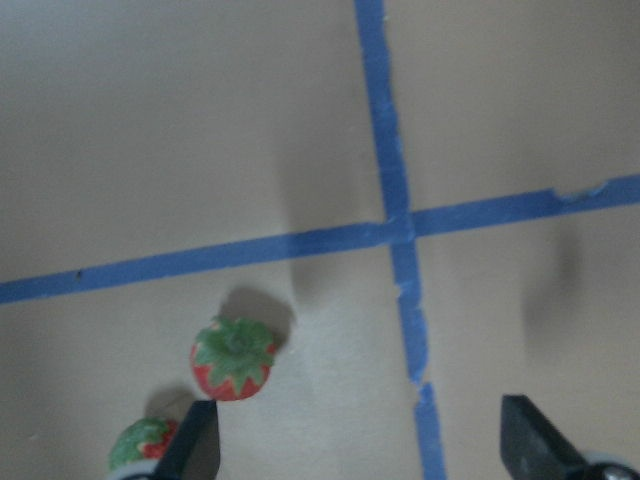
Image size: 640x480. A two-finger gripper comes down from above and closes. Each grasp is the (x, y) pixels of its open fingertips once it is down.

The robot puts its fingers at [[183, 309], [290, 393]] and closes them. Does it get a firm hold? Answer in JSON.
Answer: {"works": true}

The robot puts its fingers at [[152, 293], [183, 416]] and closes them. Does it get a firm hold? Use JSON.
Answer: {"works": false, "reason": "misses"}

